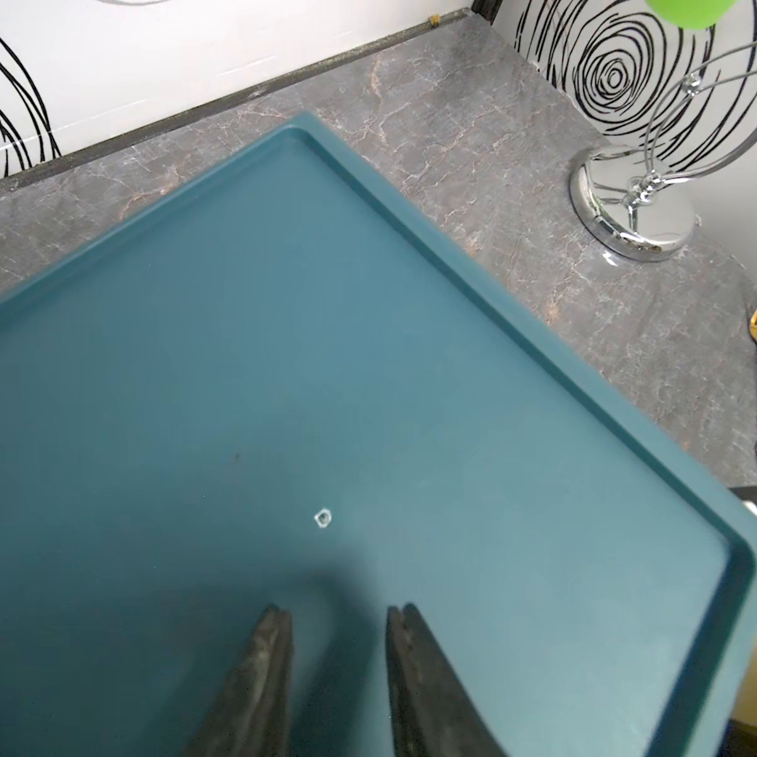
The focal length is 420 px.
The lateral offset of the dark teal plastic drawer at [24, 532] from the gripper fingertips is 74 millimeters left.
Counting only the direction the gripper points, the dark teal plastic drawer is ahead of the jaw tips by 12 millimeters.
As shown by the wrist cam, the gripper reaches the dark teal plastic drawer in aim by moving up.
